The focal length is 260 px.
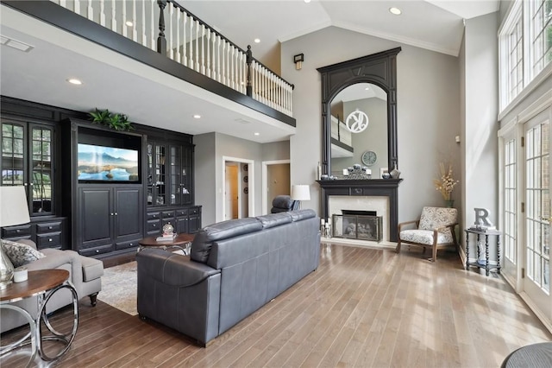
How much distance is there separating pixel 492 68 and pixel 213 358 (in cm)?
508

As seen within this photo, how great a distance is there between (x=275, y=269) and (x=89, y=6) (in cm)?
332

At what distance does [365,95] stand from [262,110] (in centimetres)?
241

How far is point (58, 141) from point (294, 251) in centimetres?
434

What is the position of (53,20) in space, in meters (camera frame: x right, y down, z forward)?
(-2.03, -1.49, 2.39)

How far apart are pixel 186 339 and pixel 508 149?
453 cm

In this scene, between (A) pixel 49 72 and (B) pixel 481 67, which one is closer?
(A) pixel 49 72

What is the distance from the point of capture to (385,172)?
218 inches

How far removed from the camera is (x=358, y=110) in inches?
235

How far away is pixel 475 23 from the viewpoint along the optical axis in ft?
13.0

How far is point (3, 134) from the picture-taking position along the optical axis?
383 centimetres

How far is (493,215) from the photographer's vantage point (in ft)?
12.7

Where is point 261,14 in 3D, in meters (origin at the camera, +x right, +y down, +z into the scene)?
(-0.32, -3.78, 5.86)

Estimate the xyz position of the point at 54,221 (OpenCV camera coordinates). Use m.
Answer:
(-3.49, 0.59, 4.15)

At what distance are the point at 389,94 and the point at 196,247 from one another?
514cm

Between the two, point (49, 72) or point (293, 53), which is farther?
point (293, 53)

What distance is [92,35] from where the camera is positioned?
267 cm

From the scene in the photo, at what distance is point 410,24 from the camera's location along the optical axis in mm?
4727

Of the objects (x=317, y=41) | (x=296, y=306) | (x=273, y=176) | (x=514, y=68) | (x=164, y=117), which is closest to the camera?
(x=296, y=306)

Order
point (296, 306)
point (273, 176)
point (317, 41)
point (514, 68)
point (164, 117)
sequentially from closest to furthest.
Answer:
point (296, 306)
point (514, 68)
point (164, 117)
point (317, 41)
point (273, 176)

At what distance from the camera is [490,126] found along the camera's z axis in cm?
388

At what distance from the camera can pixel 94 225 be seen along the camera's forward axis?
4.57 meters

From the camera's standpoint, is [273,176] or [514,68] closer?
[514,68]
